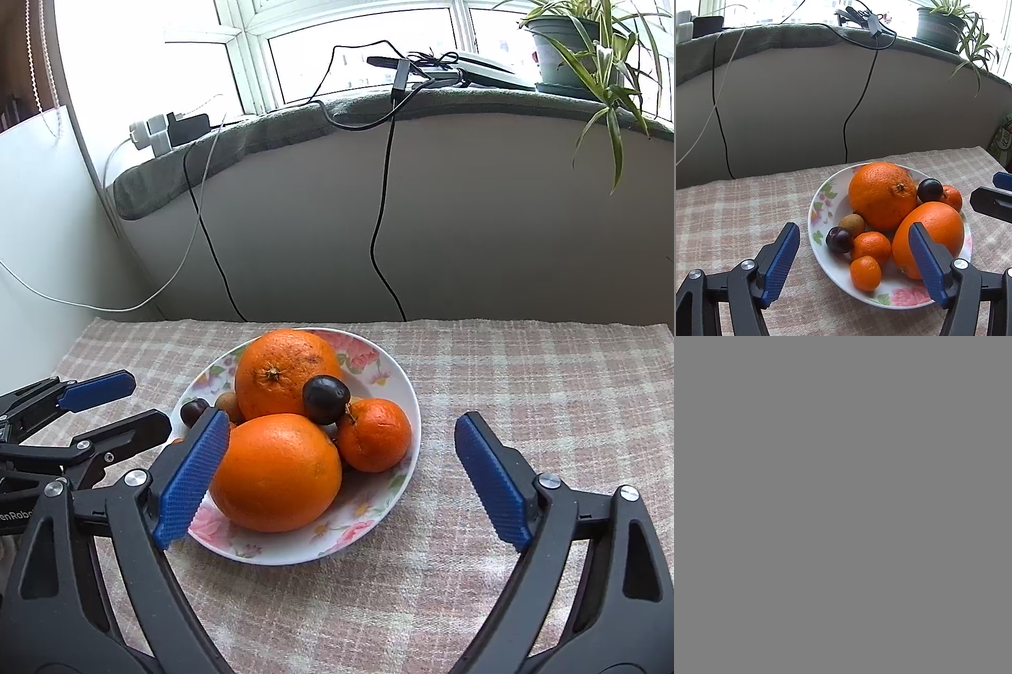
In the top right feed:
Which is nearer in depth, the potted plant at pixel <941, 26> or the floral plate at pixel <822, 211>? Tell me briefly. The floral plate, it seems.
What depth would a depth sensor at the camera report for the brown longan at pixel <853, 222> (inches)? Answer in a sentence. Its depth is about 7.1 inches.
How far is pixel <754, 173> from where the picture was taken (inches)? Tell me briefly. Around 15.5 inches.
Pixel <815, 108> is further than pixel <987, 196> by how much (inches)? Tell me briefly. 9.9 inches farther.
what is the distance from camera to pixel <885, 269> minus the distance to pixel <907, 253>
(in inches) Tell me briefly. Roughly 1.0 inches farther from the camera.
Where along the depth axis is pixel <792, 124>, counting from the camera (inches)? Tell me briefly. 14.2 inches or so.
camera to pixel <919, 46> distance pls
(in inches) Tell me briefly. About 13.4 inches from the camera.
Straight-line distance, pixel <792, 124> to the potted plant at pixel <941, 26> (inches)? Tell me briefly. 17.9 inches or so.
